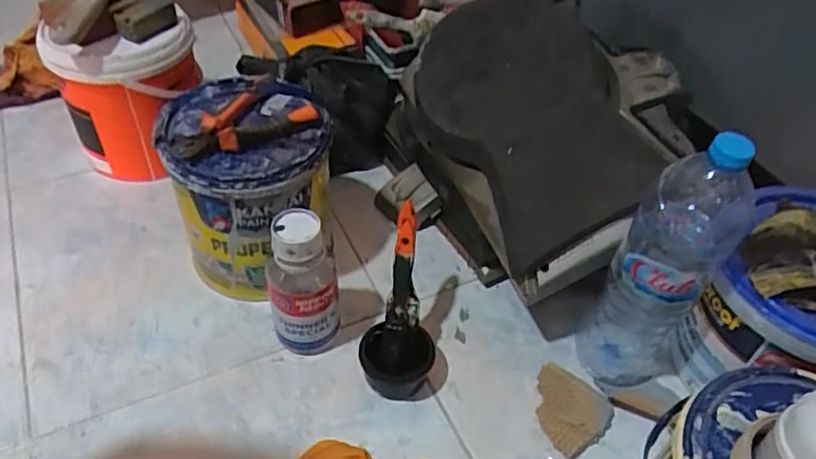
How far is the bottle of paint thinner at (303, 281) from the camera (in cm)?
67.5
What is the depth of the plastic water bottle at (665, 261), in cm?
60.6
